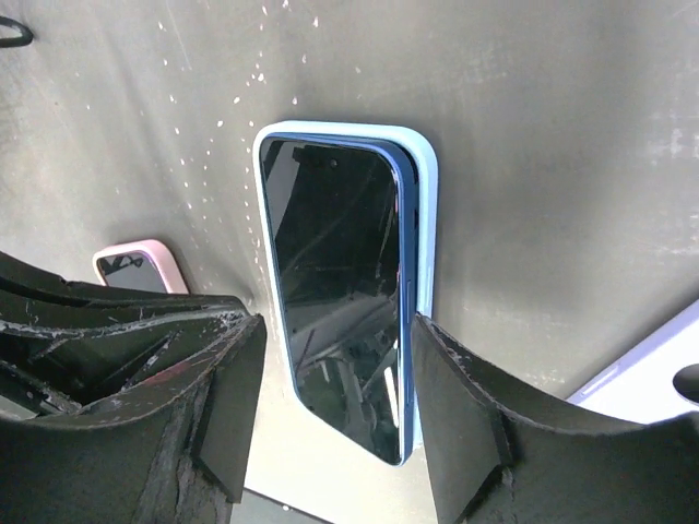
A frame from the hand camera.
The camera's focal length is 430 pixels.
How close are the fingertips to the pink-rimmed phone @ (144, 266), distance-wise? 6.3 in
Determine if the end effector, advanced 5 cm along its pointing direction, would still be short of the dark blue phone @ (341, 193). No
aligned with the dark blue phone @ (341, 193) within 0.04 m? Yes
